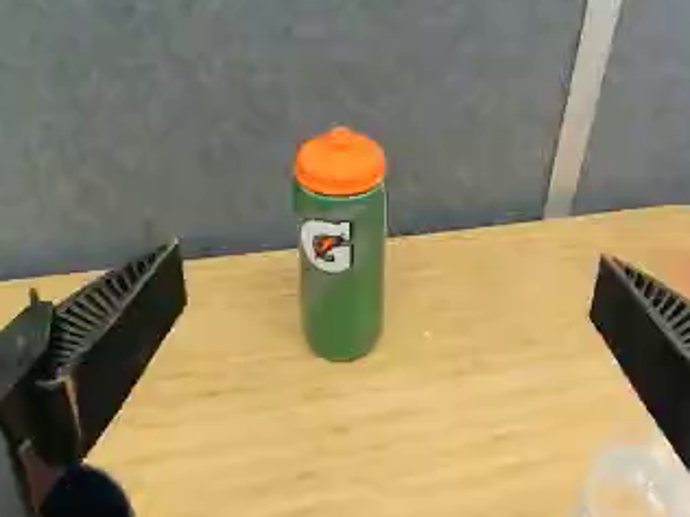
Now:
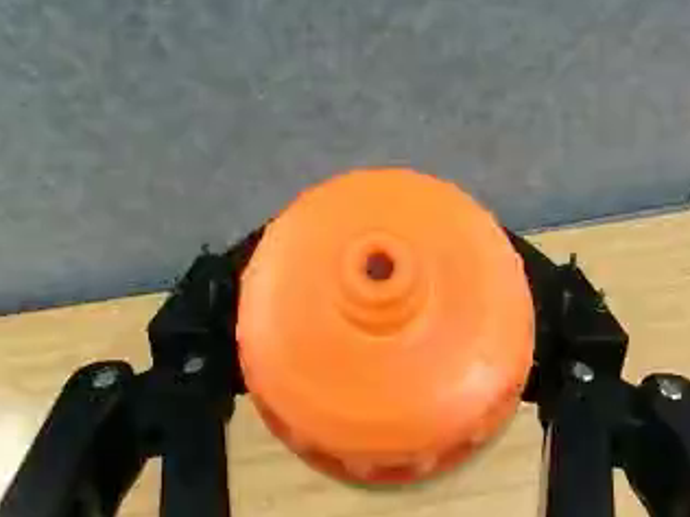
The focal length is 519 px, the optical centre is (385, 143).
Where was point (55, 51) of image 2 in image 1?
[73, 29]
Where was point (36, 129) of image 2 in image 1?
[40, 92]
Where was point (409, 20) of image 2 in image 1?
[307, 32]
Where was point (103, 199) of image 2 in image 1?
[72, 167]
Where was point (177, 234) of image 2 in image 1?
[123, 213]
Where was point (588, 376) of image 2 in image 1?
on the gripper
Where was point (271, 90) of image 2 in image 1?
[213, 77]
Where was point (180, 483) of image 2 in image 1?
on the gripper
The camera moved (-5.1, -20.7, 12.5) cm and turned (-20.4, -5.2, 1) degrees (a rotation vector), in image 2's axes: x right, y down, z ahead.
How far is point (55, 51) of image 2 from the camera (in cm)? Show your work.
Match in image 1: (73, 29)
Lens distortion: small
Without the rotation = (73, 29) rotated by (20.4, 5.2, -1) degrees = (89, -172)
Disparity in y = -172 - 51 = -223 px
Pixels from centre = -172 - 143 = -315 px
Depth = (focal length * move down - pixels from centre * move ahead) / disparity = (519 * (-20.7) - (-315) * 12.5) / (-223) = (-10743.3 - (-3937.5)) / (-223) = -6805.8 / (-223) = 30.5 cm
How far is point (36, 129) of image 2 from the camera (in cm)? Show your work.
Match in image 1: (40, 92)
Lens distortion: small
Without the rotation = (40, 92) rotated by (20.4, 5.2, -1) degrees = (72, -95)
Disparity in y = -95 - 129 = -224 px
Pixels from centre = -95 - 143 = -238 px
Depth = (focal length * move down - pixels from centre * move ahead) / disparity = (519 * (-20.7) - (-238) * 12.5) / (-224) = (-10743.3 - (-2975)) / (-224) = -7768.3 / (-224) = 34.7 cm
